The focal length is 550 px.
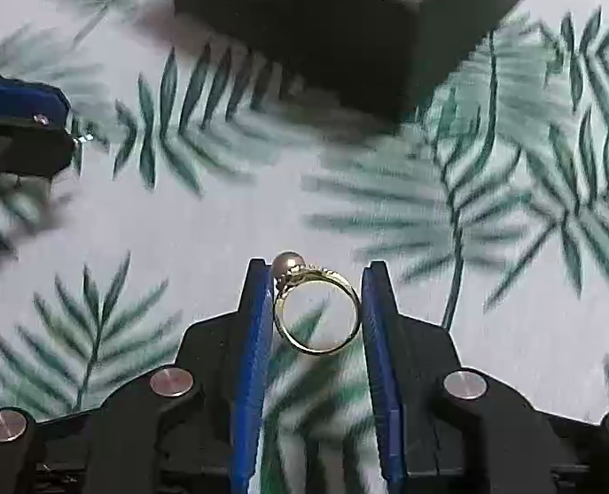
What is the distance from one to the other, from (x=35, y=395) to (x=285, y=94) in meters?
0.139

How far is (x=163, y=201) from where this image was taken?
6.99 inches

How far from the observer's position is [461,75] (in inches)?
8.14

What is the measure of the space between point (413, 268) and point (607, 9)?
0.186m

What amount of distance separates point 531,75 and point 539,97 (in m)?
0.014

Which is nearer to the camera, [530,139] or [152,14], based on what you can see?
[530,139]

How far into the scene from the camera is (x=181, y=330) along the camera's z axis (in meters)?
0.154

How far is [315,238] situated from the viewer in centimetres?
17.0

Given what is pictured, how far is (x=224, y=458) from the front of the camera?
0.075m

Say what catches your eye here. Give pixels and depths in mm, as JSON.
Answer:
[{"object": "pearl", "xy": [312, 311], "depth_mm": 157}]

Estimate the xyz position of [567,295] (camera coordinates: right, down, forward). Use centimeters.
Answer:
(8.1, 1.8, 15.6)

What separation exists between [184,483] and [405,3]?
136 millimetres

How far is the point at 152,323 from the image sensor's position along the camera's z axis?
0.155m

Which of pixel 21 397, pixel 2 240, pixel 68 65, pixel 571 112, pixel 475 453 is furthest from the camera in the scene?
pixel 68 65

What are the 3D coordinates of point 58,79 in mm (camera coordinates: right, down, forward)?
(-108, -69, 211)

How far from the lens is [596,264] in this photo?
0.526 ft

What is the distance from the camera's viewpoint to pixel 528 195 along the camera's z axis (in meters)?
0.176

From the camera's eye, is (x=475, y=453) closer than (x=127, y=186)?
Yes
